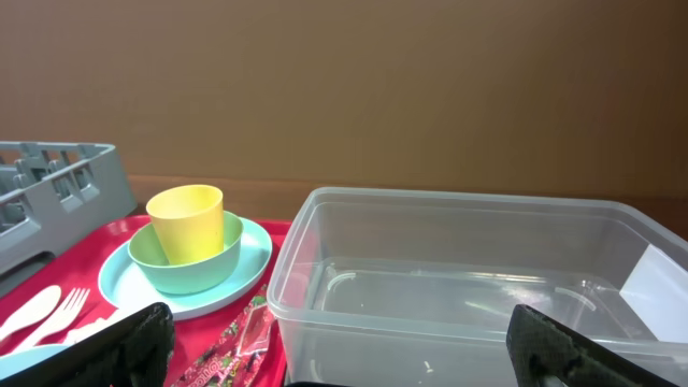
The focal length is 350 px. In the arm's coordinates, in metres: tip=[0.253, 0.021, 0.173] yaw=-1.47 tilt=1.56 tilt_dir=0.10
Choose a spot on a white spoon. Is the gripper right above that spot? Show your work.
White spoon: pixel (34, 311)
Going straight down, the gripper lands: below the image
Error right in the image: about -0.293 m
Error up in the image: about 0.179 m
Image right, in the arm's axes = (cos(yaw), sin(yaw)) = (cos(-1.47), sin(-1.47)) = (0.101, -0.995)
Image up, in the arm's axes = (-sin(yaw), cos(yaw)) = (0.995, 0.101)
Move = error right * image right + error up * image up = -0.293 * (0.101, -0.995) + 0.179 * (0.995, 0.101) = (0.149, 0.310) m
Goal = tip + move = (0.253, 0.021) + (0.149, 0.310) = (0.402, 0.331) m
Distance to move = sqrt(0.149^2 + 0.310^2) = 0.344 m
Lined up (within 0.02 m)? 0.344 >= 0.02, so no
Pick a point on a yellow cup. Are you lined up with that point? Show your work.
Yellow cup: pixel (183, 224)
Going straight down, the gripper lands: below the image
Error right in the image: about -0.151 m
Error up in the image: about 0.217 m
Image right, in the arm's axes = (cos(yaw), sin(yaw)) = (cos(-1.47), sin(-1.47)) = (0.101, -0.995)
Image up, in the arm's axes = (-sin(yaw), cos(yaw)) = (0.995, 0.101)
Move = error right * image right + error up * image up = -0.151 * (0.101, -0.995) + 0.217 * (0.995, 0.101) = (0.201, 0.172) m
Goal = tip + move = (0.253, 0.021) + (0.201, 0.172) = (0.454, 0.193) m
Distance to move = sqrt(0.201^2 + 0.172^2) = 0.265 m
Lined up (within 0.02 m)? 0.265 >= 0.02, so no
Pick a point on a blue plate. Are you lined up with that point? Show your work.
Blue plate: pixel (127, 290)
Going straight down, the gripper lands: below the image
Error right in the image: about -0.223 m
Error up in the image: about 0.211 m
Image right, in the arm's axes = (cos(yaw), sin(yaw)) = (cos(-1.47), sin(-1.47)) = (0.101, -0.995)
Image up, in the arm's axes = (-sin(yaw), cos(yaw)) = (0.995, 0.101)
Move = error right * image right + error up * image up = -0.223 * (0.101, -0.995) + 0.211 * (0.995, 0.101) = (0.187, 0.243) m
Goal = tip + move = (0.253, 0.021) + (0.187, 0.243) = (0.440, 0.264) m
Distance to move = sqrt(0.187^2 + 0.243^2) = 0.307 m
Lined up (within 0.02 m)? 0.307 >= 0.02, so no
